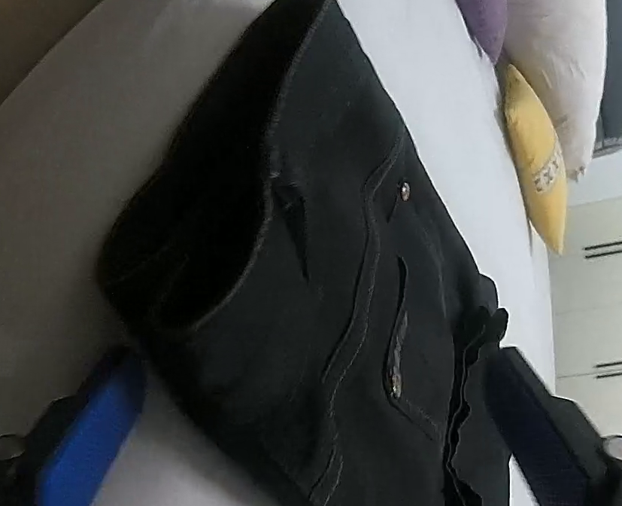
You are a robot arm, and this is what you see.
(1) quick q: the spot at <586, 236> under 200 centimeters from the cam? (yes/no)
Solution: No.
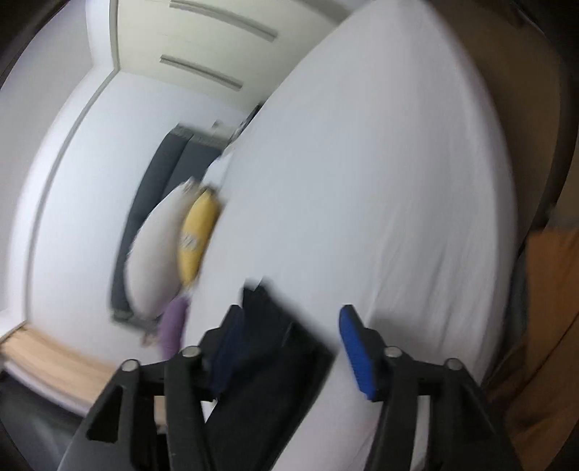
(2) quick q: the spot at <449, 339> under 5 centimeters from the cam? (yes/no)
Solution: No.
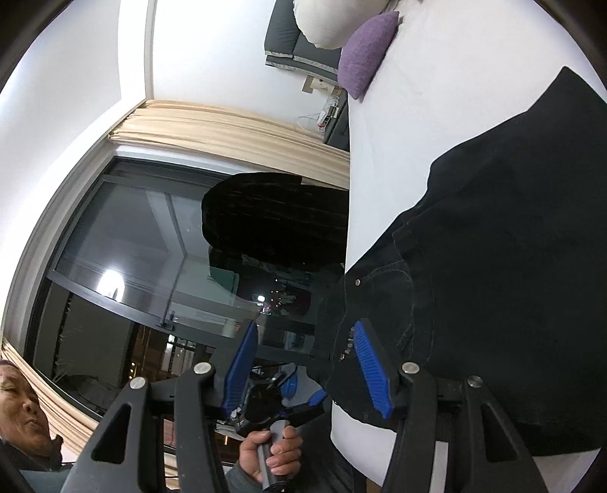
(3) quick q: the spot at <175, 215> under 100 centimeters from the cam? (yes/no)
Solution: No.
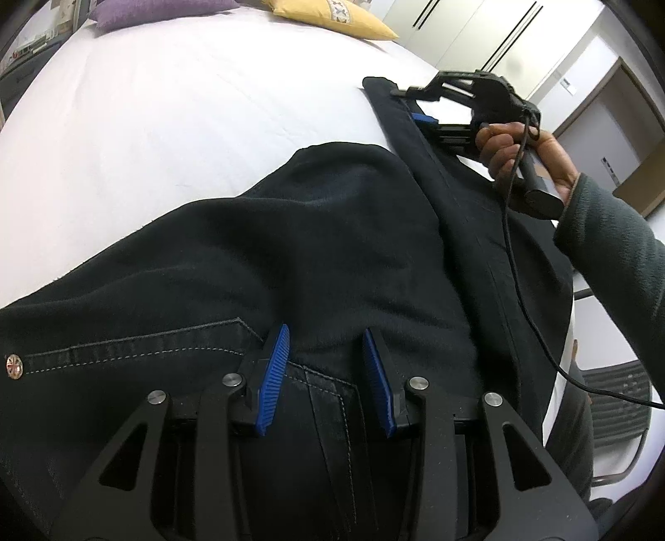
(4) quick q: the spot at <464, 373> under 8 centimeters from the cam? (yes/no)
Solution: No.
